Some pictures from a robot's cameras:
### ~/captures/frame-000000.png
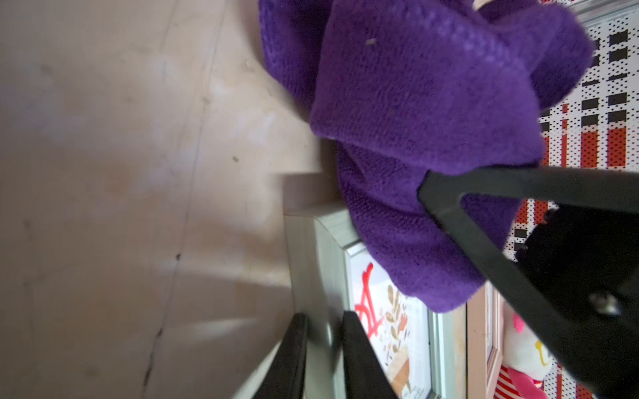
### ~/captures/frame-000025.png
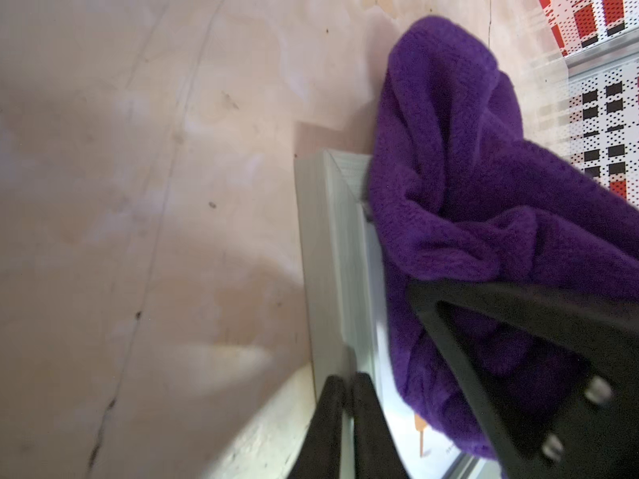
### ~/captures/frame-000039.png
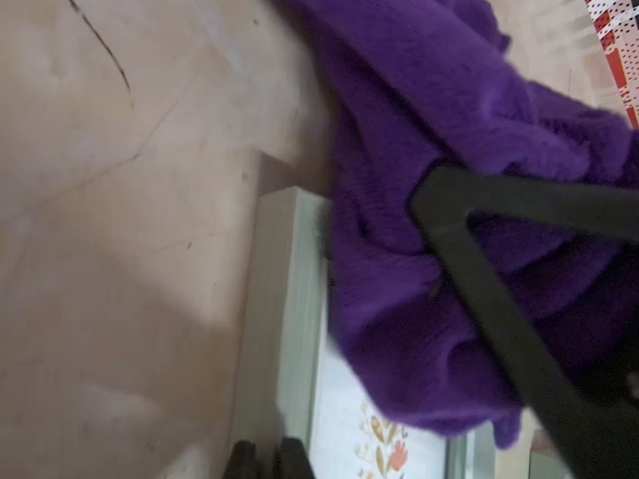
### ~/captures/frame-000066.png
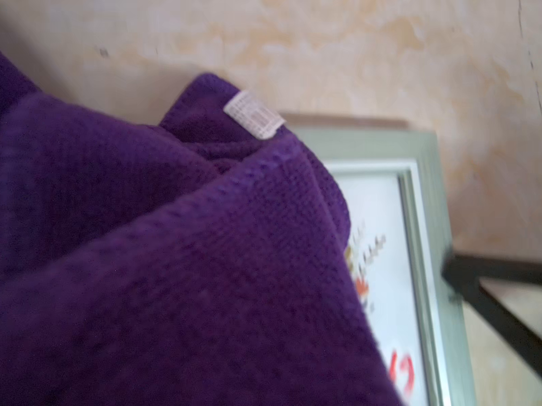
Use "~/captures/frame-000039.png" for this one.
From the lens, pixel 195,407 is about 9.1cm away.
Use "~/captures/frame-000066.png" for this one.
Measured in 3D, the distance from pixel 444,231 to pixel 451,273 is 2.4cm.
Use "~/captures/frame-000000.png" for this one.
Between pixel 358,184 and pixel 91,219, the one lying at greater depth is pixel 358,184.
